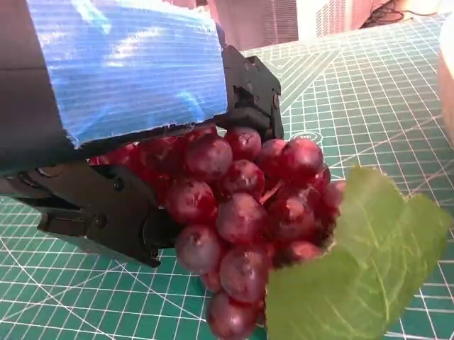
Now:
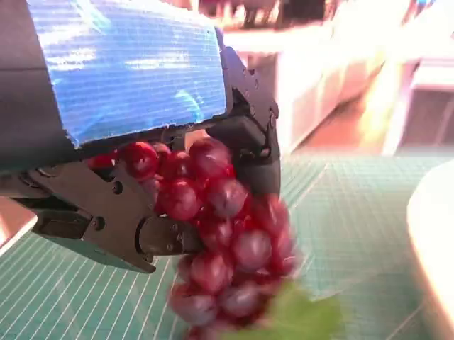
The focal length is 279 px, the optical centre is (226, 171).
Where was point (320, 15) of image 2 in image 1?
out of view
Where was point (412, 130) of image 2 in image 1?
out of view
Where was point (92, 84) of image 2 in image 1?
on the gripper
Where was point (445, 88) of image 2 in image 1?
out of view
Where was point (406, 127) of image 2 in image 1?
out of view
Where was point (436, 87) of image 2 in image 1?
out of view
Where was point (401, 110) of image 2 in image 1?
out of view
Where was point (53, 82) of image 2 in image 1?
on the gripper
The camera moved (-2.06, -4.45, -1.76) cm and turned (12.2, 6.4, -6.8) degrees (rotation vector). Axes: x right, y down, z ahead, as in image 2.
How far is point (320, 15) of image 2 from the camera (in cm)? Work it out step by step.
Same point in image 1: out of view, so can't triangulate
Estimated depth ≈ 161.3 cm
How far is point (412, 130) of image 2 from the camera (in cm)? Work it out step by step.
Same point in image 1: out of view, so can't triangulate
Estimated depth ≈ 106.5 cm
